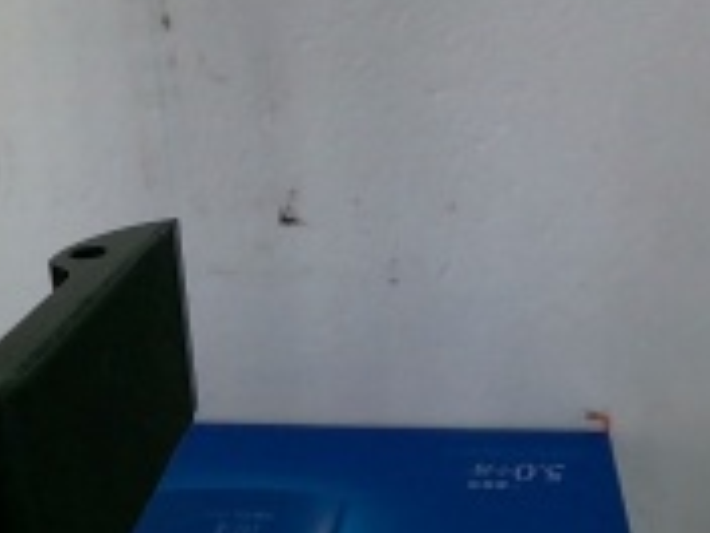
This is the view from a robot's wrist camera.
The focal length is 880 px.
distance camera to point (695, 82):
10.7 in
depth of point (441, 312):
12.4 in
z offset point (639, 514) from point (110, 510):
9.7 in
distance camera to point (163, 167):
12.2 in
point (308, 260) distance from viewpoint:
12.4 in
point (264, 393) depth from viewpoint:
13.3 in
